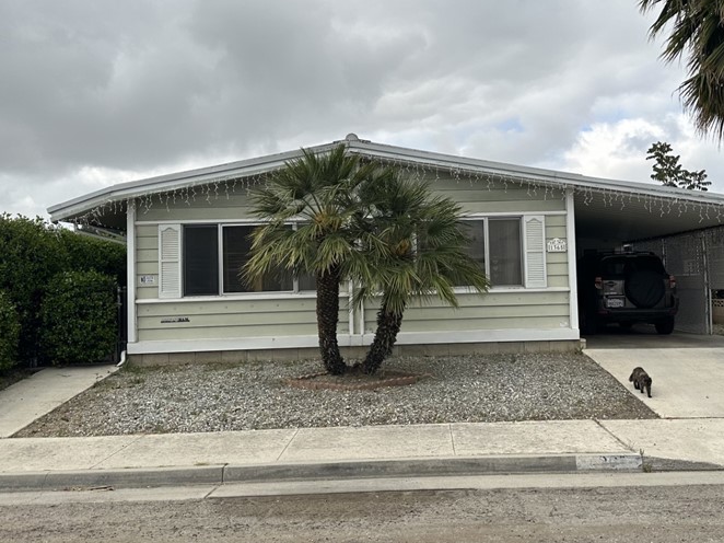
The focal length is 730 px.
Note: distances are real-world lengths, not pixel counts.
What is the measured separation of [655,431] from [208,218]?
24.6 ft

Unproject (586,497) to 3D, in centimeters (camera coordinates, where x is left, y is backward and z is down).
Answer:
(-179, -575, 179)

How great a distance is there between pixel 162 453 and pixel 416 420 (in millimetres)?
2671

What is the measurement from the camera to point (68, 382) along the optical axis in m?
10.9

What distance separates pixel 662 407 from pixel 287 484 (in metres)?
4.59

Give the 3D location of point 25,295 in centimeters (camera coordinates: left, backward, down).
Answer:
(502, -1142, 34)

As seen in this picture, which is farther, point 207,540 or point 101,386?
point 101,386

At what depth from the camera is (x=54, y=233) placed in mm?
12680

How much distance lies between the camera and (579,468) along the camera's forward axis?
6.56 meters

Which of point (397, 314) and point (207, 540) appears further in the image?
point (397, 314)

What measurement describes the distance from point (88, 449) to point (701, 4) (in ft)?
35.4

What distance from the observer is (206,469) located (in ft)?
22.3

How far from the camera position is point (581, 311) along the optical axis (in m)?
15.5

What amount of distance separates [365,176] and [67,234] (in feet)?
22.0

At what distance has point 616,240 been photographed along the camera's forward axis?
68.0ft

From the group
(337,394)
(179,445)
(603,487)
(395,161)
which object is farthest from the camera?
(395,161)

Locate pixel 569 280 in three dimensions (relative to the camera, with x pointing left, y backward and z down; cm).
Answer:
(-340, -1174, 15)

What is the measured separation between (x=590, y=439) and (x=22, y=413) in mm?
6756

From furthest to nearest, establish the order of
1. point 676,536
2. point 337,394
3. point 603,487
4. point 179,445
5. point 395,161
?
point 395,161
point 337,394
point 179,445
point 603,487
point 676,536

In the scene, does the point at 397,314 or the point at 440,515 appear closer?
the point at 440,515

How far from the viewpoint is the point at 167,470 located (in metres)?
6.84

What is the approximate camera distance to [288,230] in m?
9.34

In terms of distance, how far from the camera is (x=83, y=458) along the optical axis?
293 inches
